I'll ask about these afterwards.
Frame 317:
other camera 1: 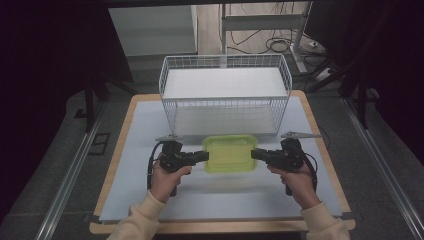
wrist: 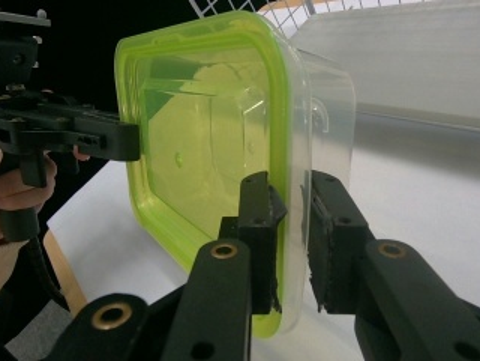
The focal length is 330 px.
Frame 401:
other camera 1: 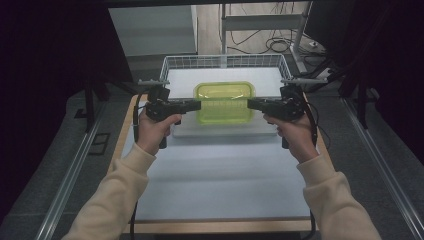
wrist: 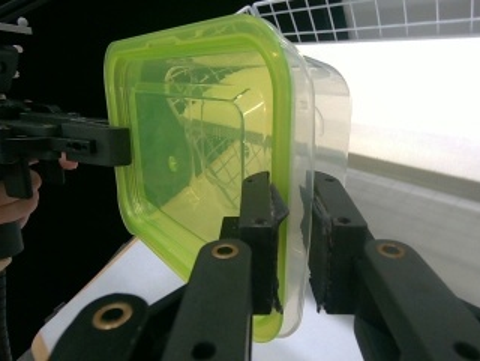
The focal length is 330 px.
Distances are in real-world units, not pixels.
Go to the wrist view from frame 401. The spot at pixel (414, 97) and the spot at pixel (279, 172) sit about thirty-three centimetres from each other.
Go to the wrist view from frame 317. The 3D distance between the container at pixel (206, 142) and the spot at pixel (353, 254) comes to thirteen centimetres.
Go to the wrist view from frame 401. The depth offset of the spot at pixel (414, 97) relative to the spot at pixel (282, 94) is twenty-six centimetres.
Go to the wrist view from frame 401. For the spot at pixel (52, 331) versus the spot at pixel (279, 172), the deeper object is the spot at pixel (52, 331).
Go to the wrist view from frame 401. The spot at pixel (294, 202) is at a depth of nine centimetres.
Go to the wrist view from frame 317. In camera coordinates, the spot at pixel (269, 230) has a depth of seven centimetres.
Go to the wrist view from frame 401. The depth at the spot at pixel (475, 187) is thirty-five centimetres.
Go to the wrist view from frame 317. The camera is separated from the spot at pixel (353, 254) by seven centimetres.
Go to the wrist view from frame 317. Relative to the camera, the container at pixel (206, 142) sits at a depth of eighteen centimetres.
